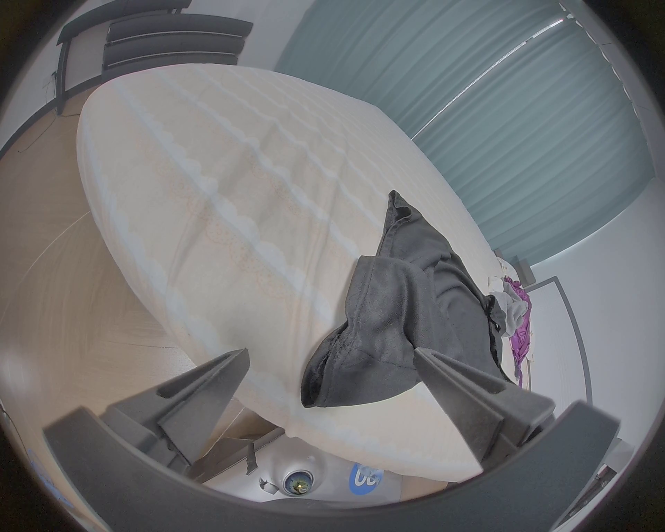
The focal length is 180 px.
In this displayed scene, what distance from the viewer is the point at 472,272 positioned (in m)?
0.46

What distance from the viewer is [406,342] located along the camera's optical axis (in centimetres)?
15.9

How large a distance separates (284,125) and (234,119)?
0.259ft

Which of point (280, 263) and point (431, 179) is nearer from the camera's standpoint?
point (280, 263)

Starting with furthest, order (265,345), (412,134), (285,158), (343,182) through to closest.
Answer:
(412,134), (343,182), (285,158), (265,345)

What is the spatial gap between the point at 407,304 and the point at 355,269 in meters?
0.06

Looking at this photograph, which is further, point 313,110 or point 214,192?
point 313,110

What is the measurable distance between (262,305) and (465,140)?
176.1cm

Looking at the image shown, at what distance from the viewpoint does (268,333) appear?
0.12 meters

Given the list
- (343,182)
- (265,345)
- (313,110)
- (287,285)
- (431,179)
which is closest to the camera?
(265,345)

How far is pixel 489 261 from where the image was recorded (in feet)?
2.57

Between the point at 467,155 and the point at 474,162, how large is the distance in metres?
0.08

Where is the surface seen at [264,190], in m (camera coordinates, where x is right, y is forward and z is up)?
(-0.064, 0.158, 0.072)

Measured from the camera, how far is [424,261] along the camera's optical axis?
242 mm

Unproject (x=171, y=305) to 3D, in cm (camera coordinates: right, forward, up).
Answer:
(-10.6, 9.3, -2.6)

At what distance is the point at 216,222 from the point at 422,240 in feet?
0.94

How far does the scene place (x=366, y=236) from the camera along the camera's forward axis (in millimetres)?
217

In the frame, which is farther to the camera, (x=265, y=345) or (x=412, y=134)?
(x=412, y=134)

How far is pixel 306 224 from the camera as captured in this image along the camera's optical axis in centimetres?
17.1

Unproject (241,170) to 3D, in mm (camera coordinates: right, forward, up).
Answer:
(-88, 152, 94)

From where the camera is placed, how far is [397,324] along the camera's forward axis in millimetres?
163

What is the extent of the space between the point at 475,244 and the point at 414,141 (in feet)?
3.64

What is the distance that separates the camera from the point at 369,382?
0.13m
